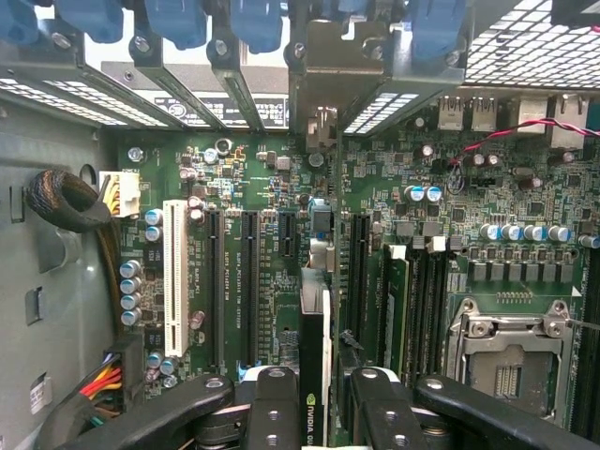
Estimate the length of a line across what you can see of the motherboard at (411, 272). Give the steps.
Real size ≈ 27.2 cm
Edges: (122, 290), (589, 262)
Size in the image = √((589 − 122)² + (290 − 262)²) = 468 px
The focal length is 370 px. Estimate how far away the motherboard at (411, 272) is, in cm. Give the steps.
Depth = focal length × real size ÷ size in the image = 370 × 27.2 ÷ 468 = 21.5 cm
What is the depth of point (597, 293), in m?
0.22
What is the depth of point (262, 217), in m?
0.21
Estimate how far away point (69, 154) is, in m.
0.17
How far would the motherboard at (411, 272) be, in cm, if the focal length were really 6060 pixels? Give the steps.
Depth = focal length × real size ÷ size in the image = 6060 × 27.2 ÷ 468 = 352.2 cm
